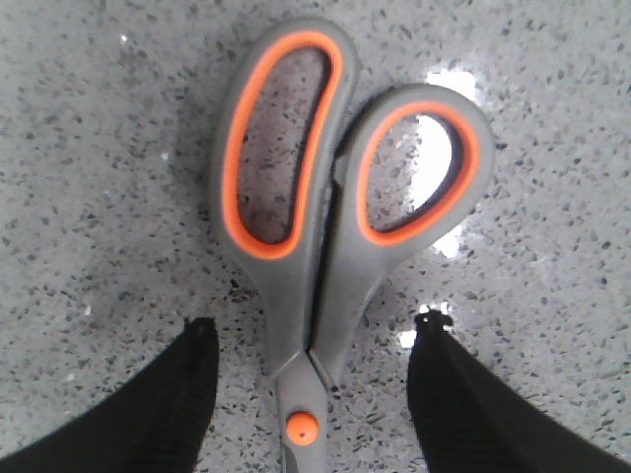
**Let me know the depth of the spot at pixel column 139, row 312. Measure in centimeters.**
15.5 centimeters

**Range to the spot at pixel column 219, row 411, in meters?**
0.160 meters

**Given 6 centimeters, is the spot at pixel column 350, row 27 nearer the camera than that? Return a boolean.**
false

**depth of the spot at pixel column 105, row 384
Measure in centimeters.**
15.8 centimeters

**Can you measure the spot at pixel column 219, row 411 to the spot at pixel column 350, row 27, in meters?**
0.127 meters

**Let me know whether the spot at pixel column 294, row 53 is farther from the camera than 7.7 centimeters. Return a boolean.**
true

